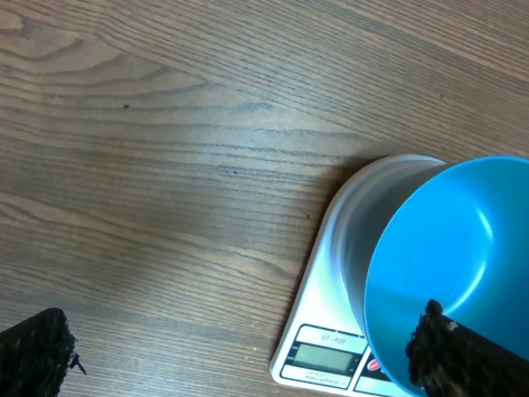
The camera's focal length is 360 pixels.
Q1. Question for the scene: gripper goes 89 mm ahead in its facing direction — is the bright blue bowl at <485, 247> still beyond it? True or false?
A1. True

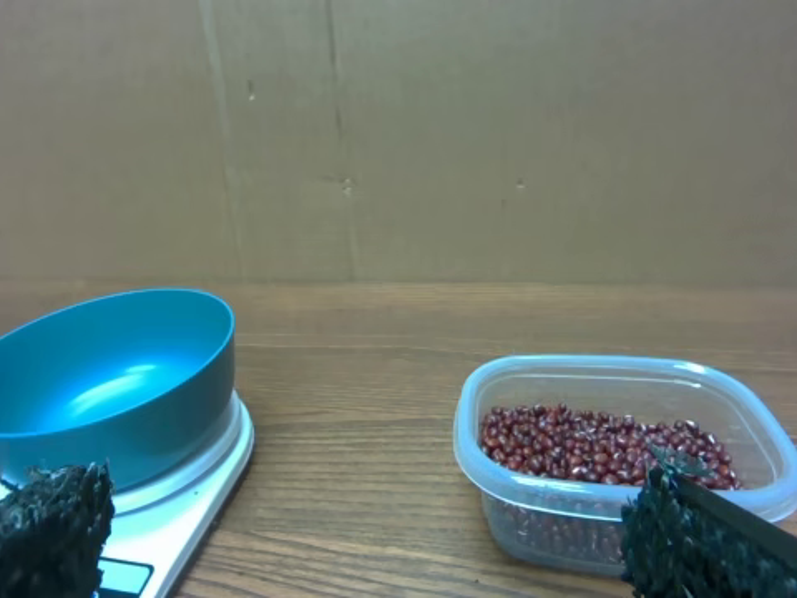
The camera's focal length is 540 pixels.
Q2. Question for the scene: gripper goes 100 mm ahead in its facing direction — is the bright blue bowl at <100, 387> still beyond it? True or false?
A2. True

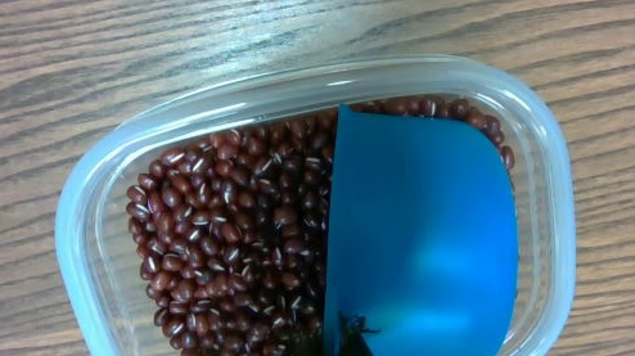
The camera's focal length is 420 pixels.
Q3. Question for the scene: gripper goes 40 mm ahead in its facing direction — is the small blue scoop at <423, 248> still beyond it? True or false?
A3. False

